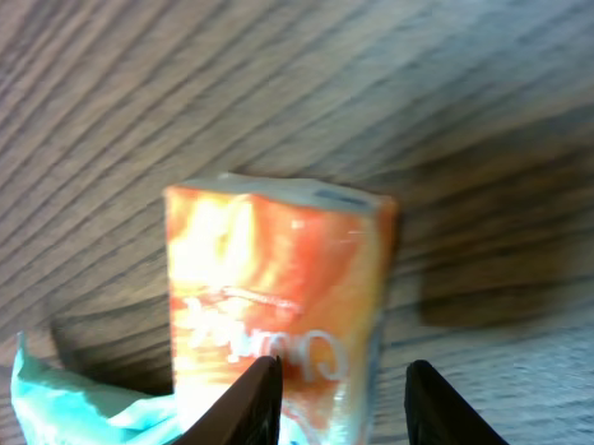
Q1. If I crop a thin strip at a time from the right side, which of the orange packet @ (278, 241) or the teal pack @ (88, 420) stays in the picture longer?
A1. The teal pack

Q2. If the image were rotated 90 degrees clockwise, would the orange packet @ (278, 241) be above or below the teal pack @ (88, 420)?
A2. Below

